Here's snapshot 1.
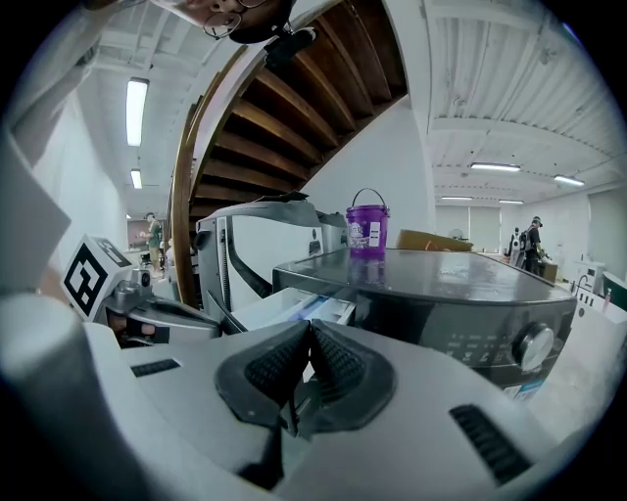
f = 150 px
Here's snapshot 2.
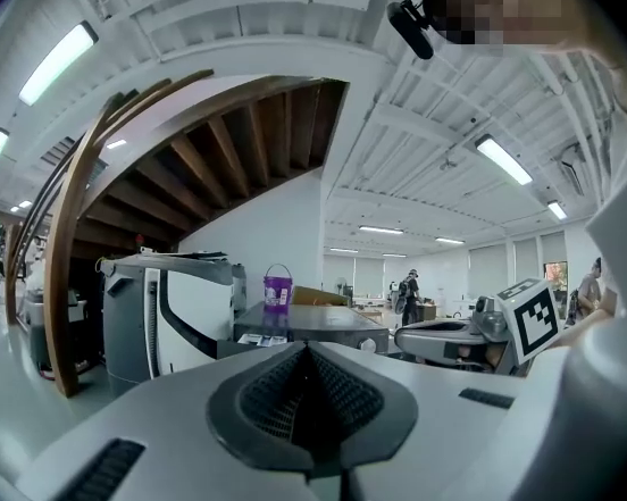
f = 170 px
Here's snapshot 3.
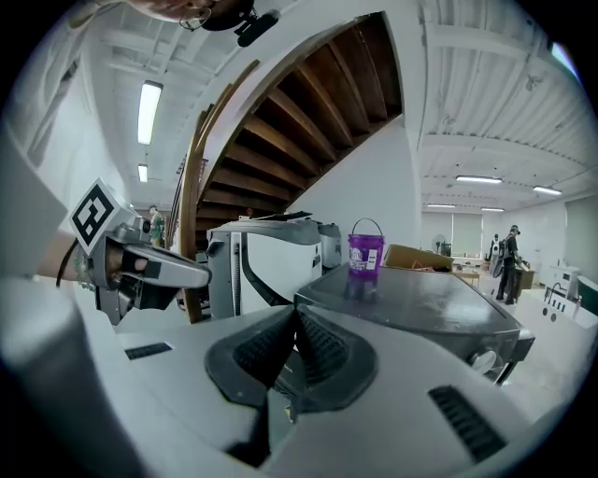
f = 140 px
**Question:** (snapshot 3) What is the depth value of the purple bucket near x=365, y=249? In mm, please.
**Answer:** Estimated at 547 mm.

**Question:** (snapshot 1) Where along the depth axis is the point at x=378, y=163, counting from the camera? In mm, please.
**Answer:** Maybe 1394 mm.

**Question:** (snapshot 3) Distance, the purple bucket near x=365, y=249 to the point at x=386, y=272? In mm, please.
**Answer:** Roughly 189 mm in a straight line.

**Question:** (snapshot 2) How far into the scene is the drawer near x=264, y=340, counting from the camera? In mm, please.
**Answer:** Around 537 mm.

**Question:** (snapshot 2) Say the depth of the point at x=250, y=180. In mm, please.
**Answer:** Its depth is about 1846 mm.

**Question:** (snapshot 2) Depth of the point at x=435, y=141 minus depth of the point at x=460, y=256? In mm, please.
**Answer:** That's about -3233 mm.

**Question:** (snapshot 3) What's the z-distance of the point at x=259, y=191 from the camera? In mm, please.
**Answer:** 1587 mm, roughly.

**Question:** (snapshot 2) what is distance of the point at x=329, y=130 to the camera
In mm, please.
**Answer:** 1642 mm, roughly.

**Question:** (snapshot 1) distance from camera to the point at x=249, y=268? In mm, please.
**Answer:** 570 mm from the camera.

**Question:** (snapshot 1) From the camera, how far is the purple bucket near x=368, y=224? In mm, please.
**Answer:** I'd estimate 489 mm.

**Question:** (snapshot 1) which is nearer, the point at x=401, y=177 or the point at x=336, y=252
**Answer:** Going with the point at x=336, y=252.

